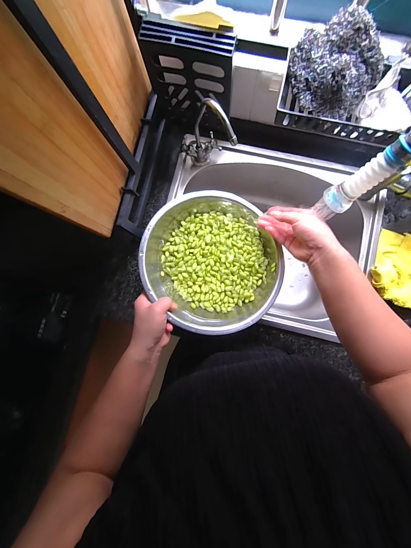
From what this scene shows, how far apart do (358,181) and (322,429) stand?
0.28 meters

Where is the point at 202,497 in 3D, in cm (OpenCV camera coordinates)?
(-0.2, 17.2, 17.7)

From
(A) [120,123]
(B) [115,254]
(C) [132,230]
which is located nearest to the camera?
(A) [120,123]

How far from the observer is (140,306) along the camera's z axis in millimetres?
361

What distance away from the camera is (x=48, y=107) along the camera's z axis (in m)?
0.23

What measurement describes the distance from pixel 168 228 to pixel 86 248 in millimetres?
216

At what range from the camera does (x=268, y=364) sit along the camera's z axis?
284 mm

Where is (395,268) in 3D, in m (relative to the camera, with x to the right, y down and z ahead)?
(0.412, -0.013, 0.468)

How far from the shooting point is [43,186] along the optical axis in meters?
0.25

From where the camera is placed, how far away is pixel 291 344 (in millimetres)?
490

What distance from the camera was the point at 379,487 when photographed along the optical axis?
167mm

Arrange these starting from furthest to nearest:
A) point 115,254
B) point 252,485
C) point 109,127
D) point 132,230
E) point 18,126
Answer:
point 115,254 → point 132,230 → point 109,127 → point 18,126 → point 252,485

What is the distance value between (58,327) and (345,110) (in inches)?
26.21

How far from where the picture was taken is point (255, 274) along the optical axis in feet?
1.43

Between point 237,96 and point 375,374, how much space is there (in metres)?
0.56

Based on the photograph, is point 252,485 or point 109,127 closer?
point 252,485

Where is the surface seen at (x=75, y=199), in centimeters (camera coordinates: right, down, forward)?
(-17.6, -10.2, 29.9)

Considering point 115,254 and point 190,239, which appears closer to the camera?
point 190,239

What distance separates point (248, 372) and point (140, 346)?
0.529 ft

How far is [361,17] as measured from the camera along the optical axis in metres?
0.24

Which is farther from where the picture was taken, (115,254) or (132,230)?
(115,254)

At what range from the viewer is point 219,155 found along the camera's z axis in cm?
52.1

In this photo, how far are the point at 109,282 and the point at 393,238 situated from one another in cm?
65.5
